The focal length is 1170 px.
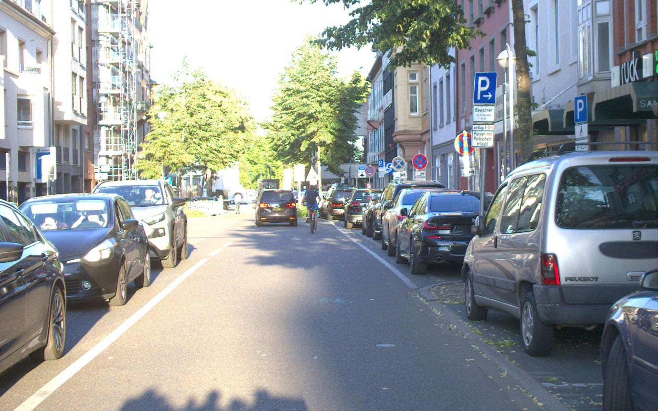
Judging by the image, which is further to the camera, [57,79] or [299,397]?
[57,79]

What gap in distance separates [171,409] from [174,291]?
8880mm

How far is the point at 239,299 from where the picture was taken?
15840 millimetres

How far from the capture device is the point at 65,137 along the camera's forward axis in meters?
65.1

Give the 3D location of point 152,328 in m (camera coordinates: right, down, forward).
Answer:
(-1.89, 1.37, 12.73)

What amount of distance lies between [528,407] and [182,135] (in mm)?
64354

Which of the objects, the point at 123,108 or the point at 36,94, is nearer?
the point at 36,94

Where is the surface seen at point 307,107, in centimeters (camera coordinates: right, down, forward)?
(-112, -559, 7016)

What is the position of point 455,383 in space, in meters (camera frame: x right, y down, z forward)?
(1.00, 1.41, 9.14)

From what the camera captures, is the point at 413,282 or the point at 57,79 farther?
the point at 57,79

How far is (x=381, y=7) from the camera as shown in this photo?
54.7 ft

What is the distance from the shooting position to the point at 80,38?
65452 mm

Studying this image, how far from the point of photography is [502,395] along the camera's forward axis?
8715mm

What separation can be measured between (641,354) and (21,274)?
450 cm

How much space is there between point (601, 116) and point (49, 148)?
4316cm

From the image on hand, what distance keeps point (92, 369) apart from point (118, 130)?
6985 cm

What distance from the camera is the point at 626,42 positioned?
2371 cm

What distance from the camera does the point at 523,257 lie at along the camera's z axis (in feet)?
34.7

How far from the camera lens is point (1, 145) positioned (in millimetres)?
51601

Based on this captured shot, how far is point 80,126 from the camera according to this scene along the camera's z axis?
230ft

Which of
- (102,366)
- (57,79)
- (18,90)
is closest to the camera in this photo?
(102,366)

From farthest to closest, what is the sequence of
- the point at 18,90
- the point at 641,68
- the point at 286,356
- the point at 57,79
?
the point at 57,79 > the point at 18,90 > the point at 641,68 > the point at 286,356

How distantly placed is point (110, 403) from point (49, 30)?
55327mm
